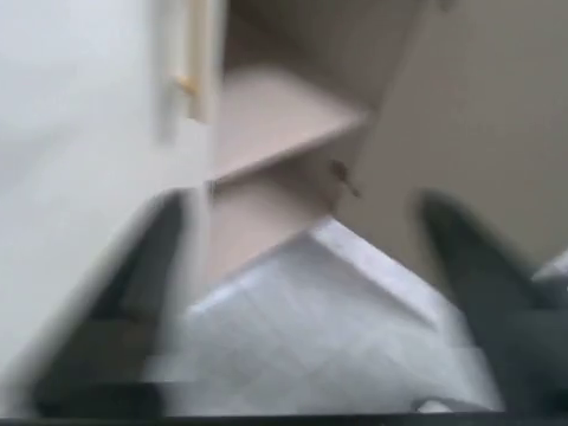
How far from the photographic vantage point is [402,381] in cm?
82.8

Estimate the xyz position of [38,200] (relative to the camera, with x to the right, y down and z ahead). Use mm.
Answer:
(-221, -11, 340)

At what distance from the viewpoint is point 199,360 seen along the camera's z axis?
76.1 centimetres

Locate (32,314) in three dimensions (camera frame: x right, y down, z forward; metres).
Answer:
(-0.297, 0.120, 0.443)

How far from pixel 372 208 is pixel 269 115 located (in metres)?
0.334

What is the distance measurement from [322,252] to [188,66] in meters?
0.690

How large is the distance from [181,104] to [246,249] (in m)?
0.459

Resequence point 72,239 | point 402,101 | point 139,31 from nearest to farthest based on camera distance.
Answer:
point 139,31, point 72,239, point 402,101

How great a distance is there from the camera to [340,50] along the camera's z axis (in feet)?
2.424

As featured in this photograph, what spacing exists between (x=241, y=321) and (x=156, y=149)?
0.527m

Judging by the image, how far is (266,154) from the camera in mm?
578

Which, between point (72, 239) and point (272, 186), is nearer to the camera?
point (72, 239)

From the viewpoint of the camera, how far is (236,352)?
78.9cm

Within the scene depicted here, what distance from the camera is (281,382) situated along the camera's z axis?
773mm

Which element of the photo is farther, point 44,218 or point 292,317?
point 292,317

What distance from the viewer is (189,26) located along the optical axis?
0.317 m

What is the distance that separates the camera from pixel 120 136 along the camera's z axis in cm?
34.8

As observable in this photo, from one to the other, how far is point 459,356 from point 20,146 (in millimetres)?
929

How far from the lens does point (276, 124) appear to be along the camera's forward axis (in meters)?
0.634

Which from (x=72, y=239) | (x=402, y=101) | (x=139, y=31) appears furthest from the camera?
(x=402, y=101)

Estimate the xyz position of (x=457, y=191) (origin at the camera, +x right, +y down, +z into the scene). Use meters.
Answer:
(0.308, -0.039, 0.688)

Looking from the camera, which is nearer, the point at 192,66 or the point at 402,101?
the point at 192,66

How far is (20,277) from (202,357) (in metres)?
0.448
